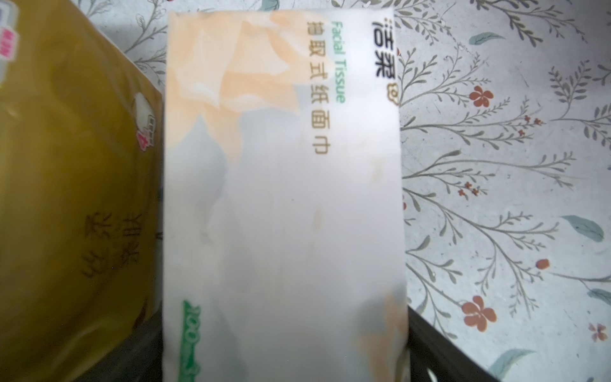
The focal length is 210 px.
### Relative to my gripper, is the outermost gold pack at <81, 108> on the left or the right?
left

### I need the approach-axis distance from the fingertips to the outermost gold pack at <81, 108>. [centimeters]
1.5

